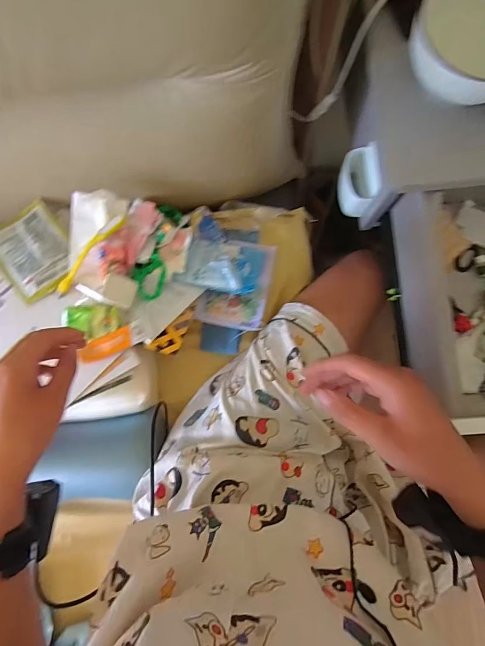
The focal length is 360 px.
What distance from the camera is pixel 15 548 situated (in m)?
0.304

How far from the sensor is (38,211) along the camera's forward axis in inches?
23.00

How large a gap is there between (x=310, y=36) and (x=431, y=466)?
535 mm

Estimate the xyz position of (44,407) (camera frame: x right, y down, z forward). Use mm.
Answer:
(-183, 78, 330)

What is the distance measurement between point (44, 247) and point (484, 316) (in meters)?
0.698

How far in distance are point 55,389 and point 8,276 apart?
1.029 ft

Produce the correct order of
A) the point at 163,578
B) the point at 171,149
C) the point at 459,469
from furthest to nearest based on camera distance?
the point at 171,149 → the point at 163,578 → the point at 459,469

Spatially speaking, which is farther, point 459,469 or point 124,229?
point 124,229

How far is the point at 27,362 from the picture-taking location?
0.332 m

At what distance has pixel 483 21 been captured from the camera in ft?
1.395

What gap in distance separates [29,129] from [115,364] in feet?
1.099

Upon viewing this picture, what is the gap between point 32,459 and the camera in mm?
316

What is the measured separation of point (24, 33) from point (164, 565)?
514 mm

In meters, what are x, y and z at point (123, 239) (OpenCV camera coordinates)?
(-0.182, -0.128, 0.549)

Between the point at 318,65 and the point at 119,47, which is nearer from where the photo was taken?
the point at 119,47

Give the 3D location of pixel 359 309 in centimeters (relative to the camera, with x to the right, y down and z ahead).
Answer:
(17.9, -2.1, 54.8)

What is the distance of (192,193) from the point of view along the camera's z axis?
622 millimetres

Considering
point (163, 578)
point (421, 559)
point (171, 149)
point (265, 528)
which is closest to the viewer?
point (163, 578)

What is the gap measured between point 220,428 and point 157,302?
0.711 feet

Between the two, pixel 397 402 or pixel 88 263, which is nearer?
pixel 397 402

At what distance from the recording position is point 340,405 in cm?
31.3

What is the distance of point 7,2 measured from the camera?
12.54 inches

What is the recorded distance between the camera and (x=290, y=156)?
25.90 inches
